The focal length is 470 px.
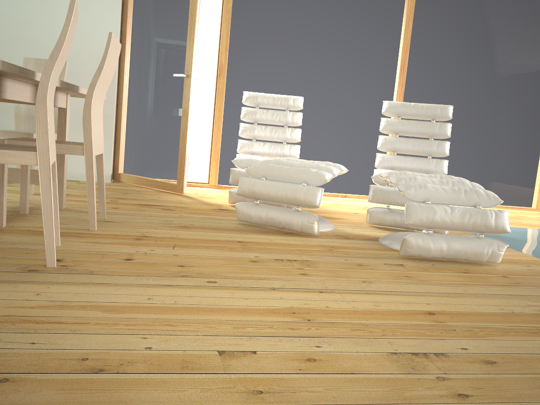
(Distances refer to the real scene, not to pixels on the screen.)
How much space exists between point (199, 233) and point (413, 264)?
3.78ft

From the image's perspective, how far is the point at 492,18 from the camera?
5038 millimetres

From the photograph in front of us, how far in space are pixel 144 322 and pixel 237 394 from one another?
45 cm

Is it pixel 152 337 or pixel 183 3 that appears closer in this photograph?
pixel 152 337

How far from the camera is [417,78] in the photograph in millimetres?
4972

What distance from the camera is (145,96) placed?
4228mm

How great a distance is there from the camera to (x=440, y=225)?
7.94 feet

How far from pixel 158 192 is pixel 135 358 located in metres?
2.99

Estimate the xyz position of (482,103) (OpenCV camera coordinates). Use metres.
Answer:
(2.34, -0.93, 5.14)

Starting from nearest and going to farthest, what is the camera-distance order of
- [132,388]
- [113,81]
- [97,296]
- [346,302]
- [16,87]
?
[132,388] → [97,296] → [346,302] → [16,87] → [113,81]

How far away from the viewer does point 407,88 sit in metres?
4.97

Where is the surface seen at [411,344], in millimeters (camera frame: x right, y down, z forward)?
(421, 465, 1397)

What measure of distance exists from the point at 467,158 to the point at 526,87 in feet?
3.41

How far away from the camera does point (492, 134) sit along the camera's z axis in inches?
205

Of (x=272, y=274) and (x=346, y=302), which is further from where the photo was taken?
(x=272, y=274)

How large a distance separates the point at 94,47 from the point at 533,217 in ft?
15.2

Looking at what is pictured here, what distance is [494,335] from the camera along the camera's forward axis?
60.2 inches

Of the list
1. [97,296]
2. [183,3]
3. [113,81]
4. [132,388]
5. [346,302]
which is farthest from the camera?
[113,81]

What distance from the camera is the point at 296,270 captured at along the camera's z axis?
2065 mm

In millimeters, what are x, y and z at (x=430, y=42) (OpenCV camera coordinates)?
(1694, -1546, 4947)

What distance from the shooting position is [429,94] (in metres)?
5.02

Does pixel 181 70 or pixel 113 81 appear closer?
pixel 181 70

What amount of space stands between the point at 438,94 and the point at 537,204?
5.85ft
